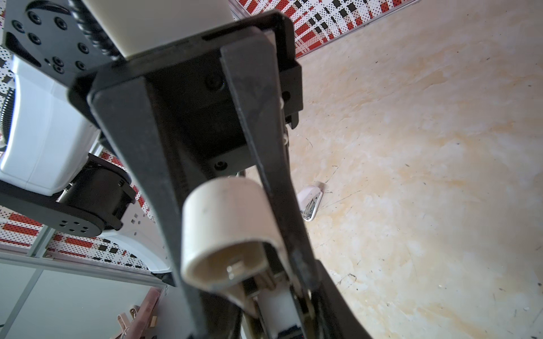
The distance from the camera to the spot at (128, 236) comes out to 325 mm.
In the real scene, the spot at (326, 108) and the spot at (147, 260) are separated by 515 mm, point to point.
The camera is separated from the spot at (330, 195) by 350 mm.
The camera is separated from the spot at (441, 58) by 299 mm.
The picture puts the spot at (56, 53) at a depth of 123 mm.
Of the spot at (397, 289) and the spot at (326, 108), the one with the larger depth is the spot at (326, 108).
